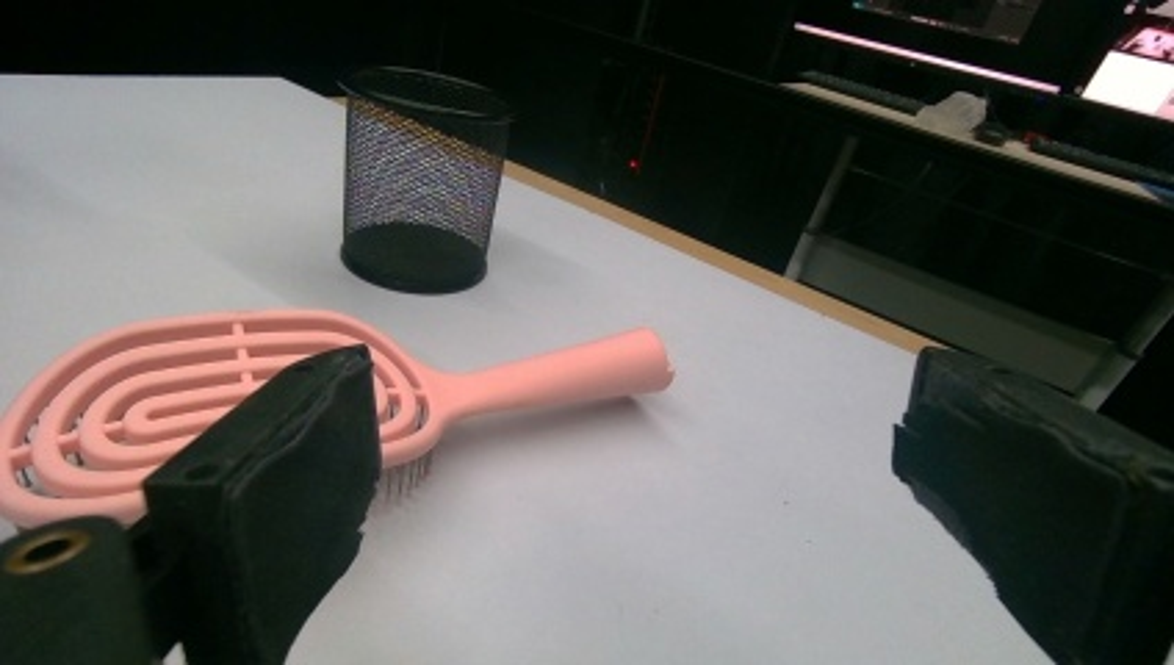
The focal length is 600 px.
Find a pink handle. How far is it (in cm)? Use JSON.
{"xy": [618, 367], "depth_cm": 25.0}
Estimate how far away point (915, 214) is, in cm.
154.6
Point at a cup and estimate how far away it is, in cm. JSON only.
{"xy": [430, 120], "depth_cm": 27.7}
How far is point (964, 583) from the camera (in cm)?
23.0
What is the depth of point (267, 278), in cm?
30.1
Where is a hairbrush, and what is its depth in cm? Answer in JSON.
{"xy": [137, 392], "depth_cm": 16.8}
